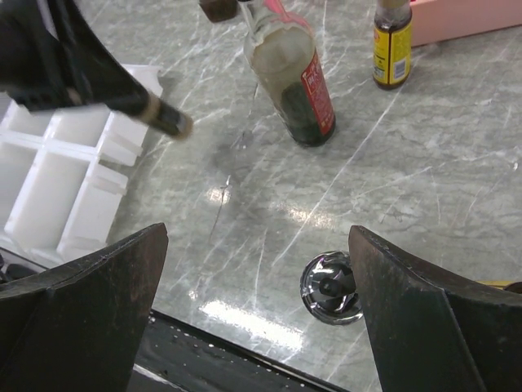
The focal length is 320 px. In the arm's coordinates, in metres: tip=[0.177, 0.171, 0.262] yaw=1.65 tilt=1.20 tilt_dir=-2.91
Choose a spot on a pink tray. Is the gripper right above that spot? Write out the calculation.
Pink tray: at (439, 20)
Where the gripper would land: (321, 262)
Error right in the picture ≈ 0.138 m
Error up in the picture ≈ 0.280 m
Picture right, in the arm's axes = (cos(yaw), sin(yaw)) = (cos(1.65), sin(1.65)) = (-0.079, 0.997)
Picture up, in the arm's axes = (-sin(yaw), cos(yaw)) = (-0.997, -0.079)
Move = error right * picture right + error up * picture up = 0.138 * (-0.079, 0.997) + 0.280 * (-0.997, -0.079) = (-0.290, 0.115) m
Goal = tip + move = (0.177, 0.171) + (-0.290, 0.115) = (-0.113, 0.286) m
Distance to move = sqrt((-0.290)^2 + 0.115^2) = 0.312 m
Lined up (within 0.02 m)? 0.312 >= 0.02, so no
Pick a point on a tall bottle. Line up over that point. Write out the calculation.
Tall bottle: at (280, 42)
Where the gripper would land: (321, 262)
Error right in the picture ≈ -0.011 m
Error up in the picture ≈ 0.174 m
Picture right, in the arm's axes = (cos(yaw), sin(yaw)) = (cos(1.65), sin(1.65)) = (-0.079, 0.997)
Picture up, in the arm's axes = (-sin(yaw), cos(yaw)) = (-0.997, -0.079)
Move = error right * picture right + error up * picture up = -0.011 * (-0.079, 0.997) + 0.174 * (-0.997, -0.079) = (-0.173, -0.025) m
Goal = tip + move = (0.177, 0.171) + (-0.173, -0.025) = (0.004, 0.146) m
Distance to move = sqrt((-0.173)^2 + (-0.025)^2) = 0.175 m
Already lined up (within 0.02 m)? 0.175 >= 0.02, so no
